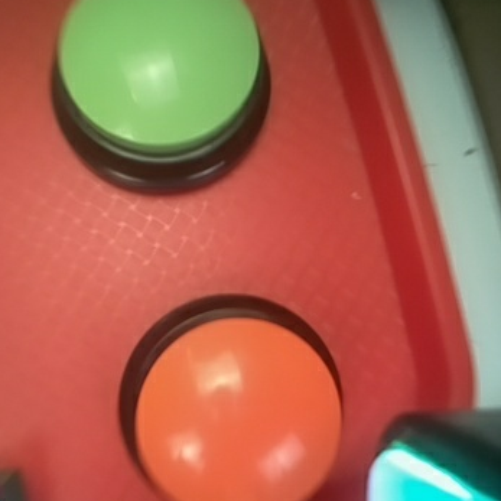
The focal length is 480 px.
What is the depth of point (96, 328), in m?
0.196
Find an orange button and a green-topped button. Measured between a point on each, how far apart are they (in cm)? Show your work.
Orange button: pixel (236, 420), depth ≈ 16.1 cm
Green-topped button: pixel (160, 62), depth ≈ 16.1 cm
Offset in the image plane ≈ 12.5 cm
Depth offset = 16.1 − 16.1 = 0.0 cm
Distance = √(offset in the image plane² + depth offset²) = √(12.5² + 0.0²) = 12.5 cm
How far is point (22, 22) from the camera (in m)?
0.196
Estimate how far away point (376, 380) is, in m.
0.198
